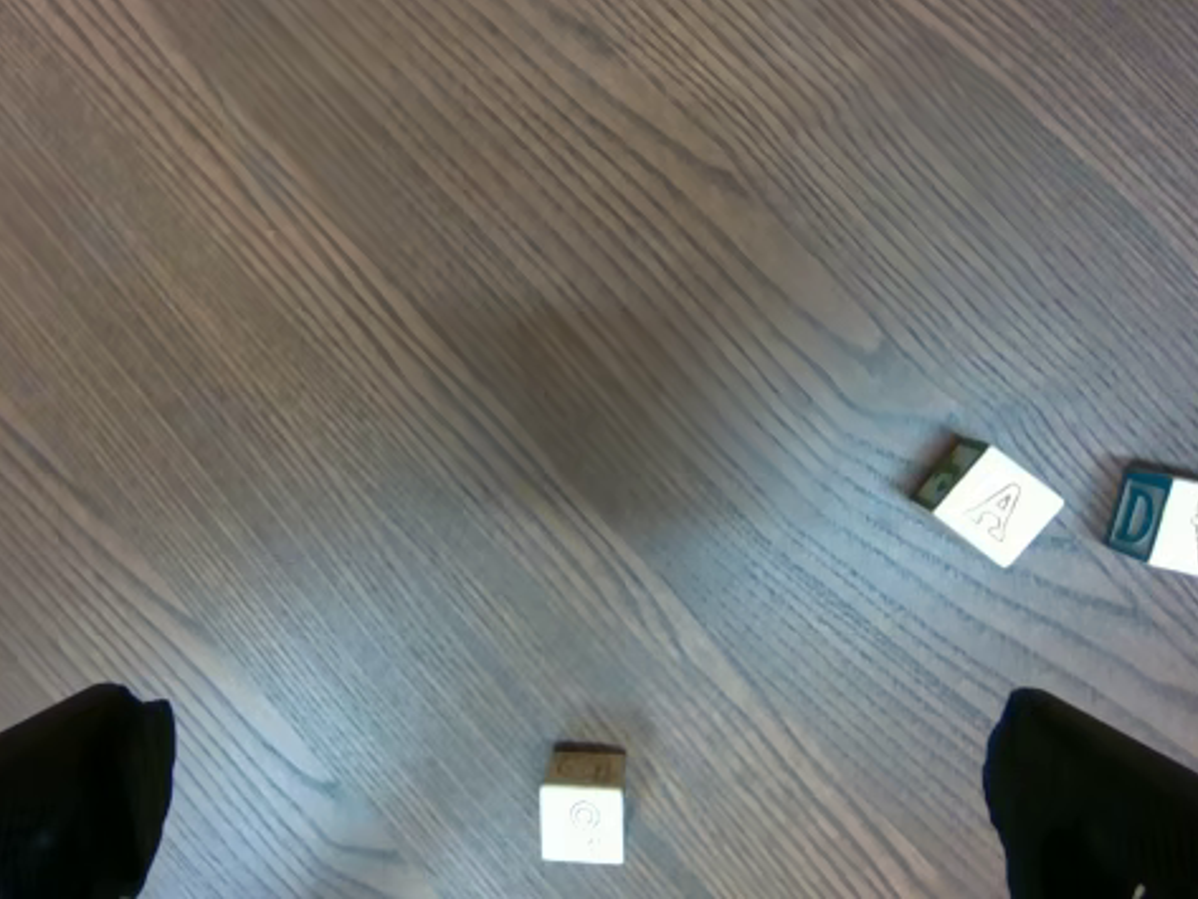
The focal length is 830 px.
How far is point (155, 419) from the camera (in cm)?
34.8
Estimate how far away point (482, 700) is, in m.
0.337
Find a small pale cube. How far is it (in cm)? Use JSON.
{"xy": [581, 793], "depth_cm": 30.3}
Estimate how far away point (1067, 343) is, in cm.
29.4
